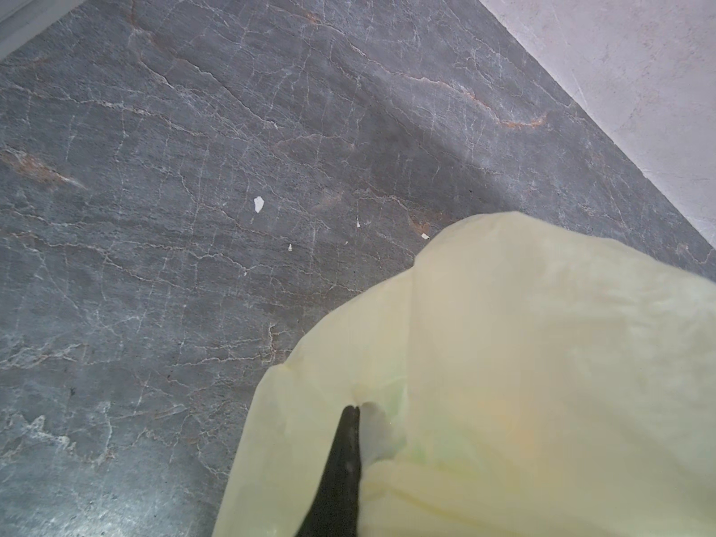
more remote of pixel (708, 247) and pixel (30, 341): Pixel (708, 247)
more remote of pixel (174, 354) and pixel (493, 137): Pixel (493, 137)
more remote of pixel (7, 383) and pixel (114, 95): Pixel (114, 95)
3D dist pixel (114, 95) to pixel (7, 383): 15.3 centimetres
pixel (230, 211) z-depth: 19.4 centimetres
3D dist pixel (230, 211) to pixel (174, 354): 8.5 centimetres
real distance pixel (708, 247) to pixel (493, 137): 40.0 centimetres
